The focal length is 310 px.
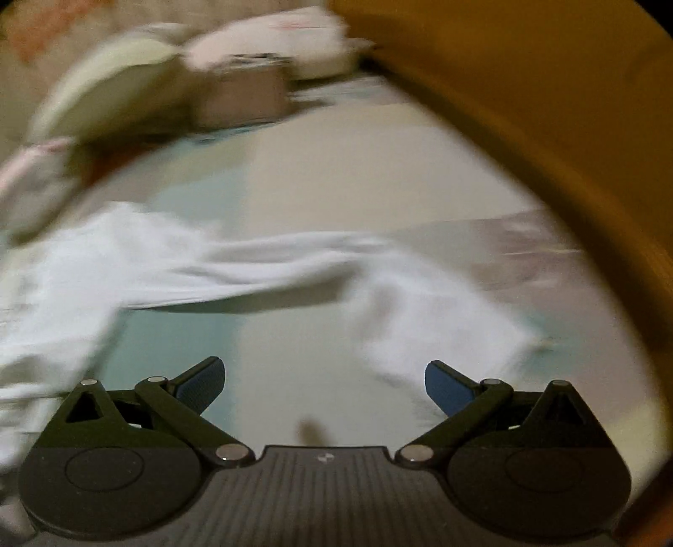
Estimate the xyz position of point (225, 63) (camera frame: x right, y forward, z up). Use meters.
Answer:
(-0.205, 0.495, 0.456)

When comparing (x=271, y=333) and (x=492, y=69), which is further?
(x=492, y=69)

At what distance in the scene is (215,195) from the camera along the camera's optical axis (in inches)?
15.73

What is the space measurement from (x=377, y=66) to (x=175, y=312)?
741 millimetres

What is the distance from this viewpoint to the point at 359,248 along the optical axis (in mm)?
277

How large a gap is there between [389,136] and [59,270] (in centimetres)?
56.9

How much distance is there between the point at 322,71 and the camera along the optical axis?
2.105ft

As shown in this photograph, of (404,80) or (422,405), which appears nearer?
(422,405)

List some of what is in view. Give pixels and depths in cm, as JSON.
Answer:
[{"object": "cuff", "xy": [442, 311], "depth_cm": 22.2}]

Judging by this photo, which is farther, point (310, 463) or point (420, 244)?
point (420, 244)

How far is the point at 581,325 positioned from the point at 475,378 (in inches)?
4.50

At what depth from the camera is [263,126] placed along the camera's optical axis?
53.5cm

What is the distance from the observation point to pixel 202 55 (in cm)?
56.9

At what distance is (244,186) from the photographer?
40.1 centimetres

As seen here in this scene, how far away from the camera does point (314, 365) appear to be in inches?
8.67

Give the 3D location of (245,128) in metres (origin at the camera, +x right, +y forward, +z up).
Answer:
(-0.159, 0.545, 0.310)

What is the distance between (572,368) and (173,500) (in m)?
0.253

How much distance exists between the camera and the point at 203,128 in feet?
1.898
